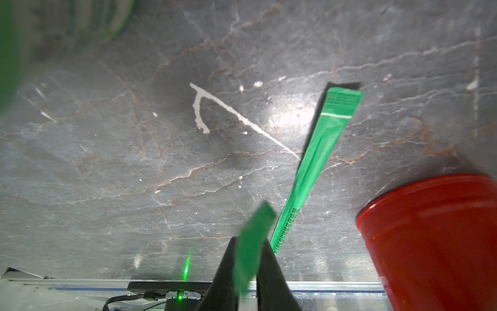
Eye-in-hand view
Centering the claw on the red can means moving it ten centimetres to the right and one centimetre up.
Measured against the claw, the green-lidded jar lies left.
Pointing the TCP at the green-lidded jar means moving it in the image up.
